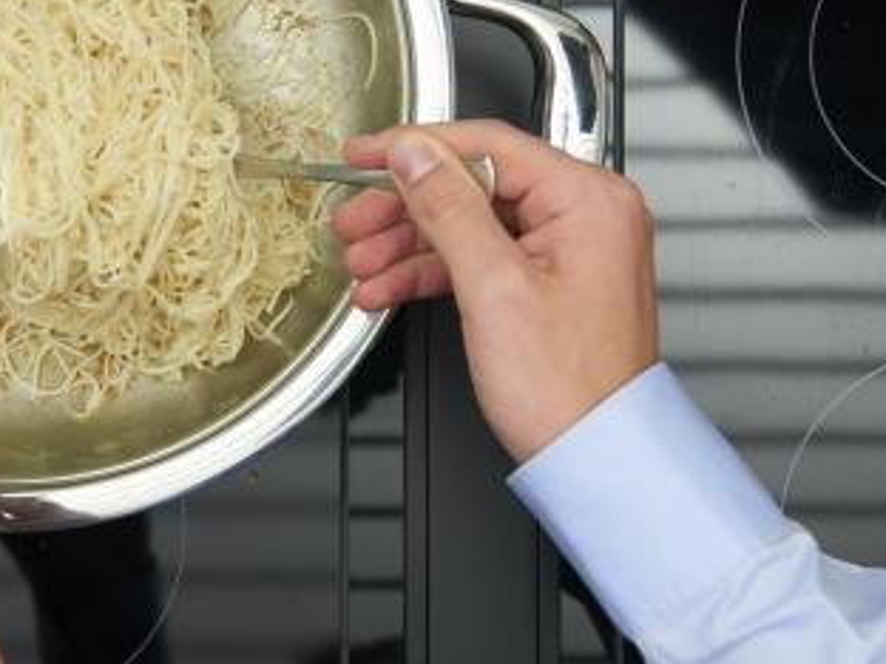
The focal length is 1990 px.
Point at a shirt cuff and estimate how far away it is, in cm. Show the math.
Pixel: (648, 500)
Edge pixels: (569, 429), (728, 574)
Span in pixels = √((728 − 569)² + (574 − 429)²) = 215 px
Physical span ≈ 9.5 cm
Distance from the camera = focal length × physical span / span in pixels = 1990 × 9.5 / 215 = 87.9 cm
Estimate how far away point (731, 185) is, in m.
1.01
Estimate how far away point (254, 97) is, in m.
0.98
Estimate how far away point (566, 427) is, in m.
0.88
